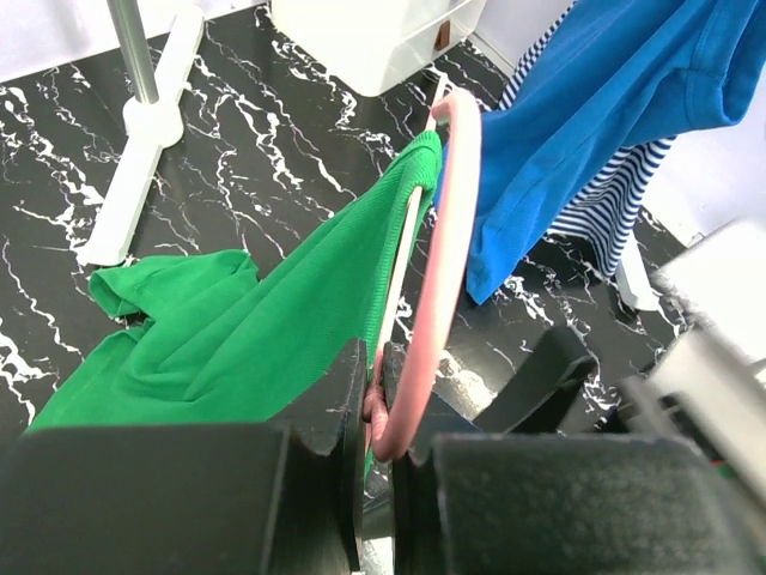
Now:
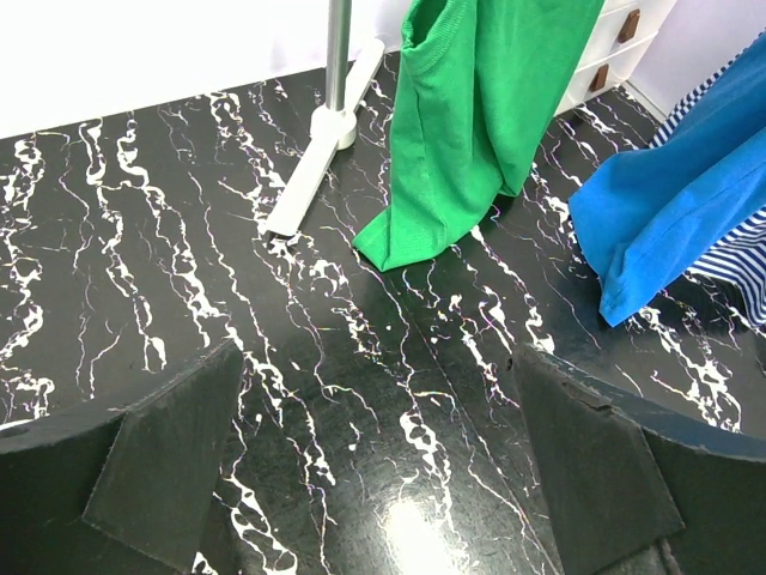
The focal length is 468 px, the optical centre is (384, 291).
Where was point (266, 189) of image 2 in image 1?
[80, 209]
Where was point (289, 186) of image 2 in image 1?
[107, 201]
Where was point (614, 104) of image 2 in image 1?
[462, 61]
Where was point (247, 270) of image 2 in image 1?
[70, 313]
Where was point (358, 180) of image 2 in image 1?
[193, 182]
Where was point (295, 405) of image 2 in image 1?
hidden
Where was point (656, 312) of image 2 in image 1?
[520, 279]
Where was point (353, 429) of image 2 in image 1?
hidden
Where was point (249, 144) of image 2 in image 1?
[49, 153]
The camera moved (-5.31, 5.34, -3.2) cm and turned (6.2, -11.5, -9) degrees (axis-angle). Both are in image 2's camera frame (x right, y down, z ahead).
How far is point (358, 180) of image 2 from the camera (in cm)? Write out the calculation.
Match in image 1: (193, 182)
Lens distortion: small
Without the rotation = (193, 182) rotated by (-6.2, 11.5, 9) degrees = (312, 219)
Parallax in x = 312 - 358 = -46 px
Pixels from centre = 312 - 384 = -72 px
Depth = (focal length × move right - pixels from centre × move ahead) / parallax = (468 × (-5.31) - (-72) × (-3.2)) / (-46) = (-2485.08 - 230.4) / (-46) = -2715.48 / (-46) = 59.0 cm
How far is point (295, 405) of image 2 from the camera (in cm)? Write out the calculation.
Match in image 1: hidden, so can't triangulate
Depth ≈ 43.9 cm
